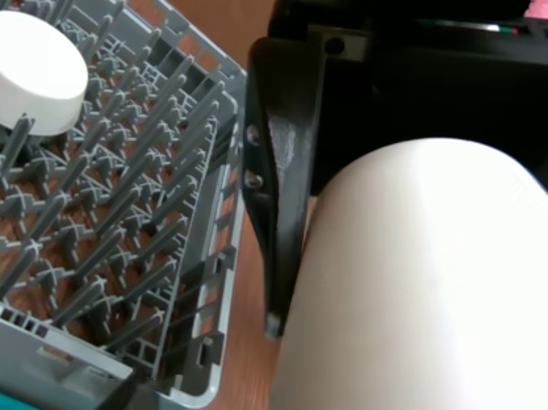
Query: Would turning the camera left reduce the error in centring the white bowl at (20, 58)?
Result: yes
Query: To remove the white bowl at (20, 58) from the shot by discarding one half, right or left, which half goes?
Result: left
